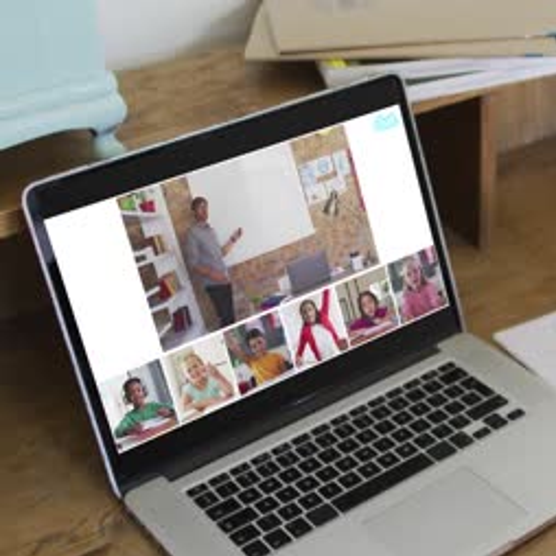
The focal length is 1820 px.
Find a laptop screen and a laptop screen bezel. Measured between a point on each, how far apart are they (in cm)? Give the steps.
Laptop screen: at (246, 272), depth ≈ 145.6 cm
Laptop screen bezel: at (292, 388), depth ≈ 147.4 cm
Gap across the image ≈ 10.0 cm
Depth gap = 147.4 − 145.6 = 1.8 cm
Straight-line distance = √(gap across the image² + depth gap²) = √(10.0² + 1.8²) = 10.2 cm
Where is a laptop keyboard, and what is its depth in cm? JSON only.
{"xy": [349, 458], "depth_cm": 142.2}
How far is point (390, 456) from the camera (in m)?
1.423
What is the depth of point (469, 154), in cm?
171.3
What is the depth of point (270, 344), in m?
1.467
